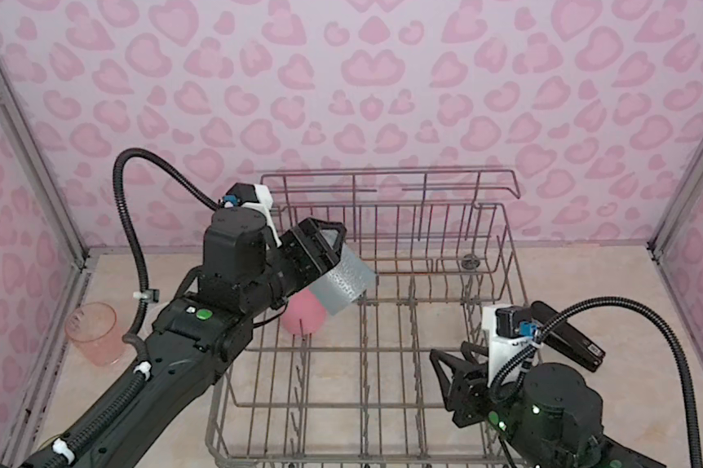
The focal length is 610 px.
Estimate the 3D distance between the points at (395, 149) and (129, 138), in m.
0.470
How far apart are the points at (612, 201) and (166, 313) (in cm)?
94.8
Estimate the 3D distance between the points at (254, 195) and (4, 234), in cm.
54.7
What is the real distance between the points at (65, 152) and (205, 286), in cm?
62.6
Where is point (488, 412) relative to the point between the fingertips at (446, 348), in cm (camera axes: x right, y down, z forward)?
2.9, 6.3, -9.6
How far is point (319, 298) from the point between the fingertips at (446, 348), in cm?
17.5
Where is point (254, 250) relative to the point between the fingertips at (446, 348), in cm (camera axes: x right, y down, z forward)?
-22.2, -11.2, -15.4
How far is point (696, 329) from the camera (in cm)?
115.4
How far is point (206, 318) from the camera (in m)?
0.597
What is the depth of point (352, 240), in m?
1.143
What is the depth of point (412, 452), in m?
0.916
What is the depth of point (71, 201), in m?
1.174
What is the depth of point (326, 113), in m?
1.039
